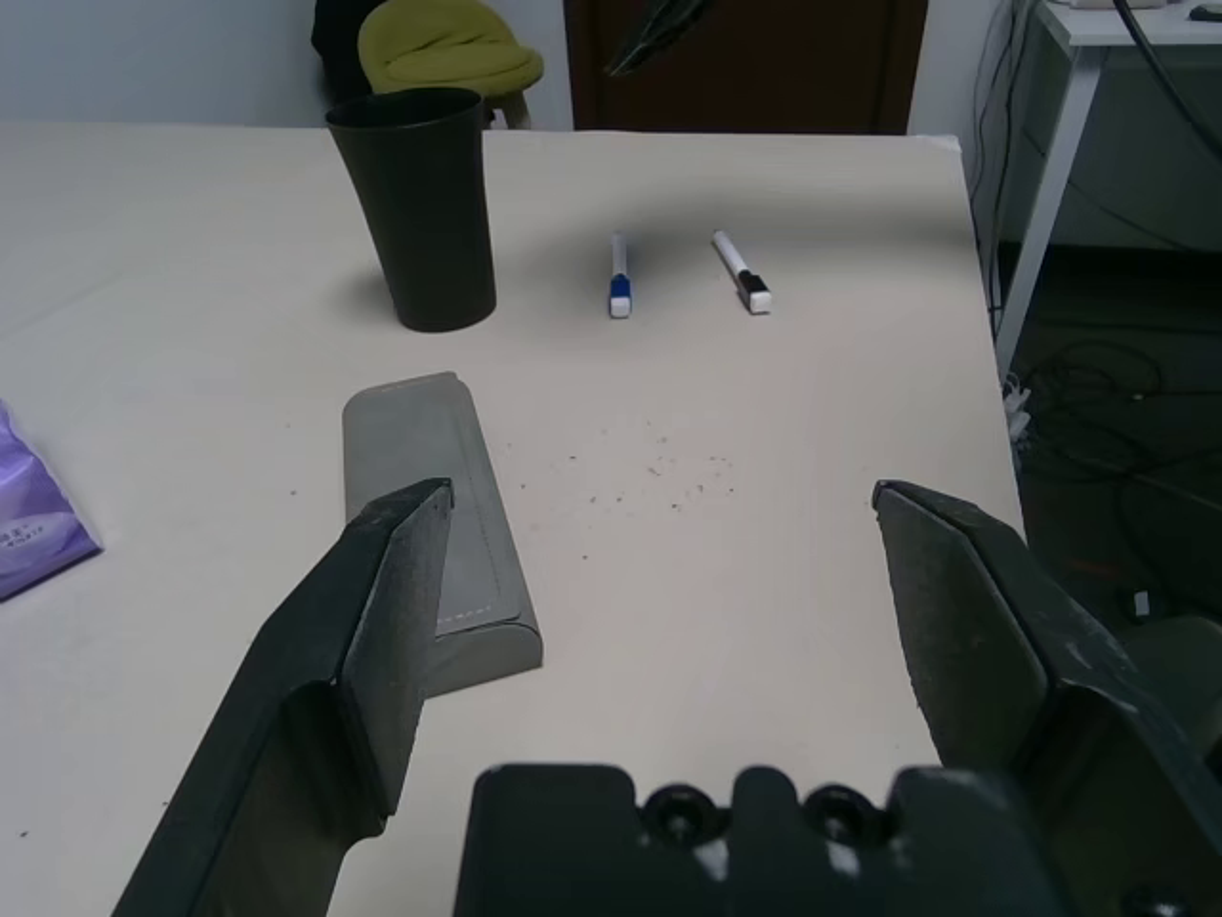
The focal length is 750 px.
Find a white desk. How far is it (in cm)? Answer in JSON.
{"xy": [1096, 29], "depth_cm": 115.8}
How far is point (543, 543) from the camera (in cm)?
29.1
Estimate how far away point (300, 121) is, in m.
2.18
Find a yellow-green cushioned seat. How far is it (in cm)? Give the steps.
Pixel: (449, 41)
Endpoints: (361, 49), (533, 49)
Size in pixels = 533 - 361 = 172 px
Real size ≈ 37.4 cm
Distance = focal length · real size / size in pixels = 750 · 37.4 / 172 = 163.1 cm
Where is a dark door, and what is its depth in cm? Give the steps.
Pixel: (764, 62)
Endpoints: (571, 67), (915, 67)
Size in pixels = 915 - 571 = 344 px
Real size ≈ 92.7 cm
Distance = focal length · real size / size in pixels = 750 · 92.7 / 344 = 202.1 cm
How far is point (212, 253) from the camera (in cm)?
55.7
